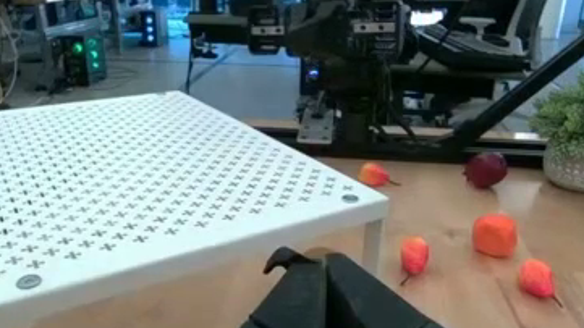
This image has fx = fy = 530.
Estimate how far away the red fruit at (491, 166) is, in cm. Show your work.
Actual size ≈ 5.1 cm
Opposite edges: (468, 178), (506, 160)
Size in pixels = √((506 − 468)² + (178 − 160)²) = 42 px
Distance from the camera = focal length × actual size / size in pixels = 530 × 5.1 / 42 = 64.4 cm
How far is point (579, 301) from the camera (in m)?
0.440
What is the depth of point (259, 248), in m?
0.262
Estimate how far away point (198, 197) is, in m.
0.297
